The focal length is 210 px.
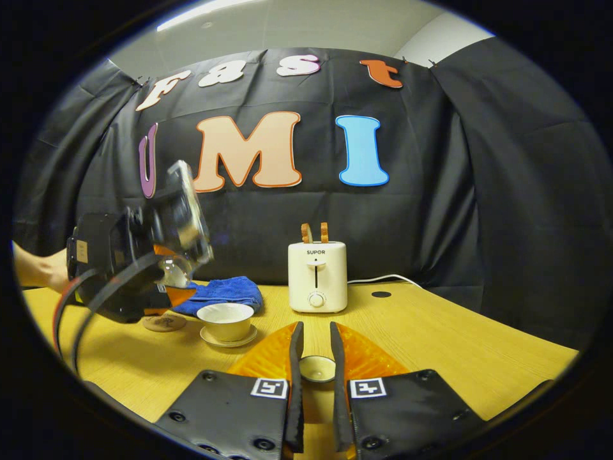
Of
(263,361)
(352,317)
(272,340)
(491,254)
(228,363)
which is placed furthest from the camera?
(491,254)

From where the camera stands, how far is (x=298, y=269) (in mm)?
422

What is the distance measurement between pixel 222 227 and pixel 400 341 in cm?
62.9

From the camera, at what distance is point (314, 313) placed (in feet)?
1.392

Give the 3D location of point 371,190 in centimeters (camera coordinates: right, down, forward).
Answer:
(21.1, -14.7, 62.9)

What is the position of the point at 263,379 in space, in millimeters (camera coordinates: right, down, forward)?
(-20, 73, 64)

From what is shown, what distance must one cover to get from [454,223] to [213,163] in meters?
0.877

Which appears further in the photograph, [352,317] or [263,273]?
[263,273]

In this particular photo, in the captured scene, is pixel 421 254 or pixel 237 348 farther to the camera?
pixel 421 254

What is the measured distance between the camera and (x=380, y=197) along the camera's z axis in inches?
24.59

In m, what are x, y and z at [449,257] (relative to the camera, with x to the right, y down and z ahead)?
(0.511, 0.110, 0.593)

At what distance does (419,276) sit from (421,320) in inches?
14.26

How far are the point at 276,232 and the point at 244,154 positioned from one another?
0.324 meters

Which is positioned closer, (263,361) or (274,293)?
(263,361)

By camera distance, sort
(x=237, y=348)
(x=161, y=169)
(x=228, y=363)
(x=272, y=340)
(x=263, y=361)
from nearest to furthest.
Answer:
(x=263, y=361) → (x=272, y=340) → (x=228, y=363) → (x=237, y=348) → (x=161, y=169)

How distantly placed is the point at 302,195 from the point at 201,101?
69.3cm

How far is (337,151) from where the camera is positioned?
25.09 inches

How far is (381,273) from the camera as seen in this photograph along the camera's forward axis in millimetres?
641

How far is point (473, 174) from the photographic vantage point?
0.534m

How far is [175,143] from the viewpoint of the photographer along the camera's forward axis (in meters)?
0.621

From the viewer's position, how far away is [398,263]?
631 millimetres

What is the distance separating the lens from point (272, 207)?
645mm

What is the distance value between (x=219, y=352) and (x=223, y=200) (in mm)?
538
